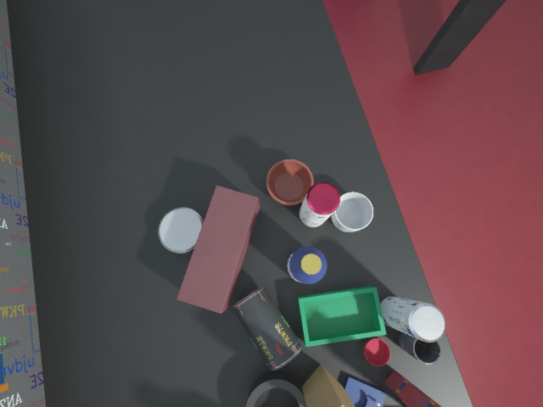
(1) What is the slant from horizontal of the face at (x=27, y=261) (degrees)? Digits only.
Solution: 89
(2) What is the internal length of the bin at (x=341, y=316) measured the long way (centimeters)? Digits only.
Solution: 12.2
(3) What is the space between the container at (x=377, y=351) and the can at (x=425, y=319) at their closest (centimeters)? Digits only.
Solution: 2.7
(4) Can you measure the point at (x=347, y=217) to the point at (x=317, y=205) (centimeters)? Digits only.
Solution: 14.7
